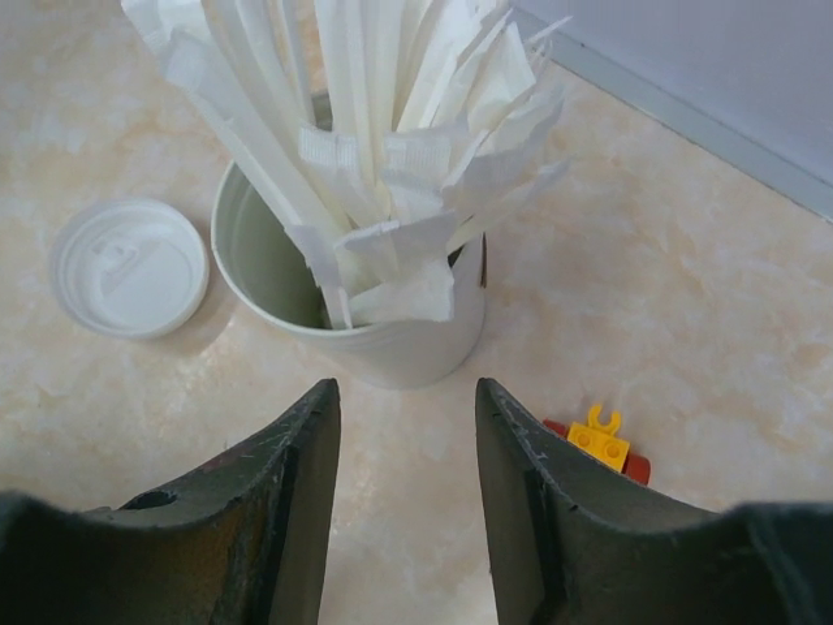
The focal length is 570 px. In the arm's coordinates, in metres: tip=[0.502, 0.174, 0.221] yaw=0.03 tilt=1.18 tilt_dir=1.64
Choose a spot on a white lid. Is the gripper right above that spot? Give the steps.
White lid: at (129, 257)
Spot straight below the gripper: (444, 450)
Error right in the picture ≈ -0.202 m
Error up in the picture ≈ 0.122 m
Picture right, in the arm's axes = (cos(yaw), sin(yaw)) = (cos(0.03), sin(0.03)) = (1.000, 0.030)
Picture up, in the arm's axes = (-sin(yaw), cos(yaw)) = (-0.030, 1.000)
Move = error right × picture right + error up × picture up = -0.202 × (1.000, 0.030) + 0.122 × (-0.030, 1.000) = (-0.206, 0.116) m
New position = tip + move = (0.502, 0.174) + (-0.206, 0.116) = (0.296, 0.290) m
Distance to move = √((-0.206)² + 0.116²) = 0.236 m
Lined up (within 0.02 m)? 0.236 ≥ 0.02, so no
